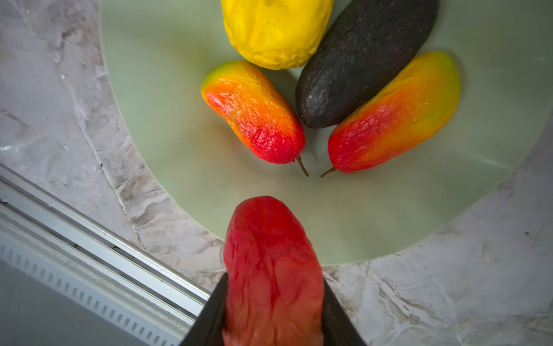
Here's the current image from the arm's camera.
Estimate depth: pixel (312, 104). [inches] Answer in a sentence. Pixel (312, 104) has a depth from the camera of 4.6in.
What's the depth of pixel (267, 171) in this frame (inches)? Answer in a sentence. Pixel (267, 171) sits 6.2in from the camera.
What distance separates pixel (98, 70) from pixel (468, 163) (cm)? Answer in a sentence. A string stretched from pixel (98, 70) to pixel (468, 163) would measure 28.0cm.
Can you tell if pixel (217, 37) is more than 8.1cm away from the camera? yep
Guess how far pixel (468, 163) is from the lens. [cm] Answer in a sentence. Pixel (468, 163) lies at roughly 10.8cm from the camera.
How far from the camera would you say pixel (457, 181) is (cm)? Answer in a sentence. Seen from the camera, pixel (457, 181) lies at a depth of 10.9cm.
